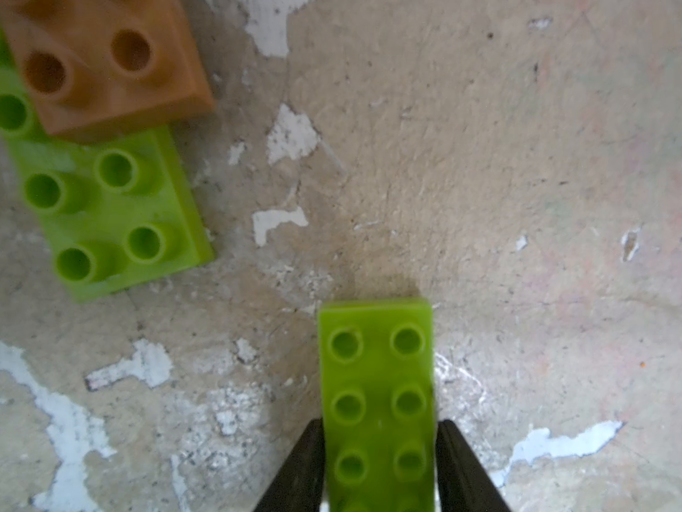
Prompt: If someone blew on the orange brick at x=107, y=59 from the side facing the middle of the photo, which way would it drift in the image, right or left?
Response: Left

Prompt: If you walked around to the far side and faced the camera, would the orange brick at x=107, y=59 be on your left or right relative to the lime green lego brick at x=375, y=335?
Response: Right

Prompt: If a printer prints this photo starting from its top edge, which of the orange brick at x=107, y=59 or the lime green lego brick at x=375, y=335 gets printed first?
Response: The orange brick

